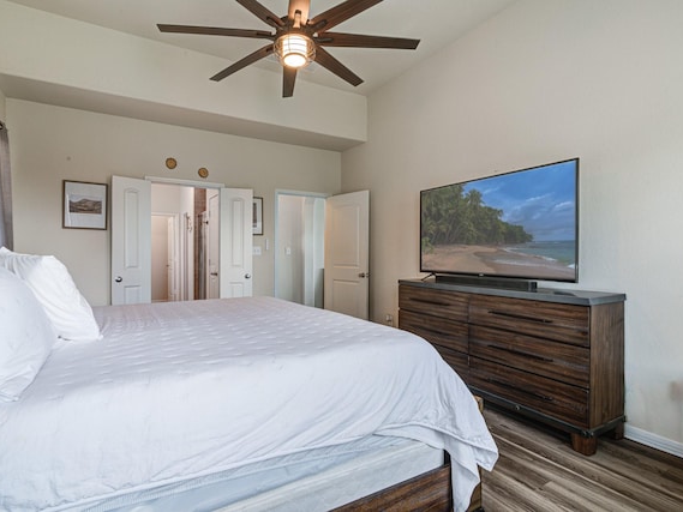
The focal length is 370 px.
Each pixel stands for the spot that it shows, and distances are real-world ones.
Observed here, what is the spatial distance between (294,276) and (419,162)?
2.94 meters

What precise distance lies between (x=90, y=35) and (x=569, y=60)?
3.95 metres

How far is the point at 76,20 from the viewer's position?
320cm

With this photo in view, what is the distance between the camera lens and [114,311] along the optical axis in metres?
2.43

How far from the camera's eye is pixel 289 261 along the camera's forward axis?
20.0ft

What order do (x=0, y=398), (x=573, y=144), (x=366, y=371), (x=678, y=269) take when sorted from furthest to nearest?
(x=573, y=144), (x=678, y=269), (x=366, y=371), (x=0, y=398)

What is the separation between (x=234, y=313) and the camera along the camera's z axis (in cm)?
228

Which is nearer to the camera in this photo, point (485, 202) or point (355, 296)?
point (485, 202)

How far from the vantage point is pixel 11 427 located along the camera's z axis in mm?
872

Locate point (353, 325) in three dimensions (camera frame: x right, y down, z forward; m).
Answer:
(0.06, 0.35, 1.86)

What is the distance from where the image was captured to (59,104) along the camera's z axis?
3.61 meters

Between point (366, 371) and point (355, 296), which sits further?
point (355, 296)

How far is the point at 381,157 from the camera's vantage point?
4.67m

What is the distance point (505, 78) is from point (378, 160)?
1.80 m

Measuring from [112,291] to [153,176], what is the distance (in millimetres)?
1324

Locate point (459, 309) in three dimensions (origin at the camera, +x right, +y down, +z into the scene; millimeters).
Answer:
(936, 431, 2985)

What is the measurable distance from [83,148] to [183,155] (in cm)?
97

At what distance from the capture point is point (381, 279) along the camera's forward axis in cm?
468

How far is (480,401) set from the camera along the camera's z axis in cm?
171

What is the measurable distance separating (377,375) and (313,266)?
4888mm

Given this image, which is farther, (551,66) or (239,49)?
(239,49)

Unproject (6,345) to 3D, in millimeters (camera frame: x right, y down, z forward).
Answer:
(-916, 246, 999)

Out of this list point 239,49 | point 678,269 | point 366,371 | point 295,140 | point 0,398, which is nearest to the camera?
point 0,398
